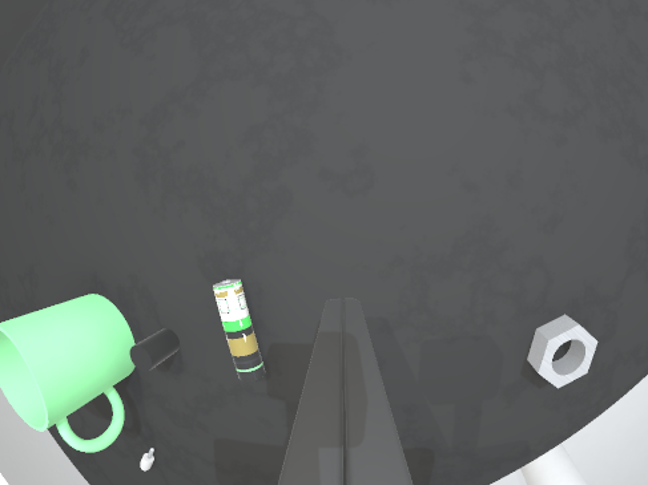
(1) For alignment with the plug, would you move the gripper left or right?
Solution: left
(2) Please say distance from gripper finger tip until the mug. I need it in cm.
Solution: 18.9 cm
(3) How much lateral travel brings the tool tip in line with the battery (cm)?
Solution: left 6.4 cm
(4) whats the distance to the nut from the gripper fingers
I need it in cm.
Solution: 16.4 cm
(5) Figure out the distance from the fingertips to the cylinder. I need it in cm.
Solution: 14.6 cm
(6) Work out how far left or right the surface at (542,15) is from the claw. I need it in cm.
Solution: right 13.5 cm
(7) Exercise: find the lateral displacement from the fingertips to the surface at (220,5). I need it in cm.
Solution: left 8.6 cm
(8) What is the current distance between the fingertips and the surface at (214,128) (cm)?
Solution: 14.3 cm
